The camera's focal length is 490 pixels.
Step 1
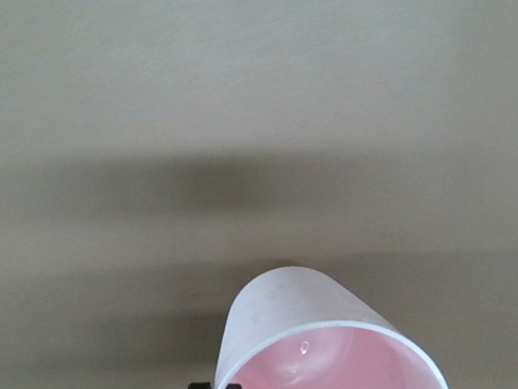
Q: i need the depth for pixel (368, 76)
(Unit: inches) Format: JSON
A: {"answer_in": 8.9}
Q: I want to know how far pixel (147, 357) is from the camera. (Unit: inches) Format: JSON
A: {"answer_in": 9.6}
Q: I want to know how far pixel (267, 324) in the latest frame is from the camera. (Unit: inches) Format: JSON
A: {"answer_in": 6.0}
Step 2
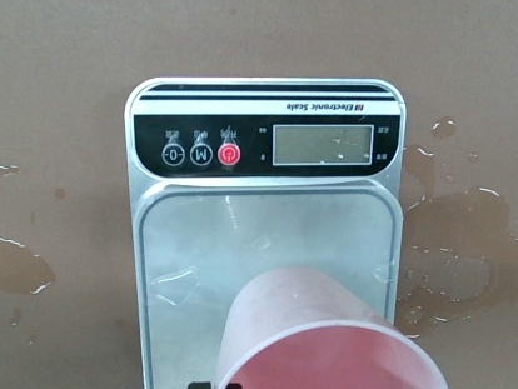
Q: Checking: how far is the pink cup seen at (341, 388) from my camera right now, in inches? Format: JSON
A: {"answer_in": 8.3}
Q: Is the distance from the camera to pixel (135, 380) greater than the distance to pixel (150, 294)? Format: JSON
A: {"answer": true}
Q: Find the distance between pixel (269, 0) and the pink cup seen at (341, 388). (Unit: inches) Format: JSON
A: {"answer_in": 7.8}
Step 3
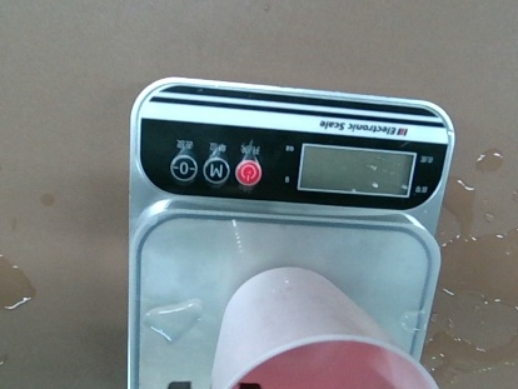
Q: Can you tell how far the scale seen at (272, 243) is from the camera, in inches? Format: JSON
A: {"answer_in": 8.6}
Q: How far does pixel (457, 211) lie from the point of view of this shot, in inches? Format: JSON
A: {"answer_in": 10.4}
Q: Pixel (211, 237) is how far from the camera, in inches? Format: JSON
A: {"answer_in": 8.5}
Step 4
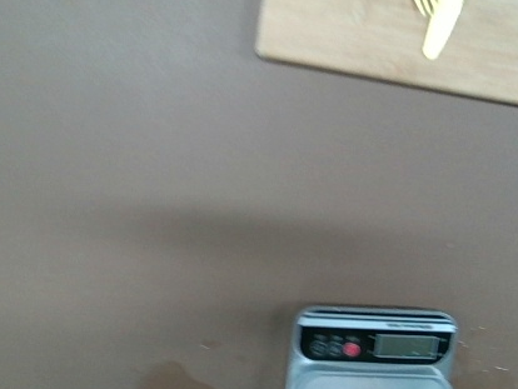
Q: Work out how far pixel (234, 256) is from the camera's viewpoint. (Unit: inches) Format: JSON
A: {"answer_in": 16.5}
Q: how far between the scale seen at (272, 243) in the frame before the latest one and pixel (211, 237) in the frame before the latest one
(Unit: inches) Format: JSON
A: {"answer_in": 1.1}
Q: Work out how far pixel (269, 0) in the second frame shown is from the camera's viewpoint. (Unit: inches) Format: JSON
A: {"answer_in": 10.4}
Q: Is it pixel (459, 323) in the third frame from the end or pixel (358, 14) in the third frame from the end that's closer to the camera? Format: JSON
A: {"answer": "pixel (358, 14) in the third frame from the end"}
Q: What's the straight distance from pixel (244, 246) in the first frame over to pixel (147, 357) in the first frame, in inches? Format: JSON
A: {"answer_in": 3.1}
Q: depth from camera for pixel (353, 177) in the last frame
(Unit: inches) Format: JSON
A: {"answer_in": 16.5}
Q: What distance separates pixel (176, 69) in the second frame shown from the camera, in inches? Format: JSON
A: {"answer_in": 10.4}
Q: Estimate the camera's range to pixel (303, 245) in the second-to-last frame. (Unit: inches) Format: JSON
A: {"answer_in": 8.7}
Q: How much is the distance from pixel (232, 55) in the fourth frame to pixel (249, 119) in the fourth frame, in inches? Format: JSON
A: {"answer_in": 2.0}
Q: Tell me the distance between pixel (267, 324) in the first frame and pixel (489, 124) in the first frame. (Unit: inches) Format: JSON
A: {"answer_in": 6.0}
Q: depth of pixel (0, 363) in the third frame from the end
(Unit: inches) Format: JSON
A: {"answer_in": 11.4}
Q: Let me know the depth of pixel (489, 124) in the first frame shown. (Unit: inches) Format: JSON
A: {"answer_in": 9.2}
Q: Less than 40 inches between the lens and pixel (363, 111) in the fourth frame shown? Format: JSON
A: {"answer": true}
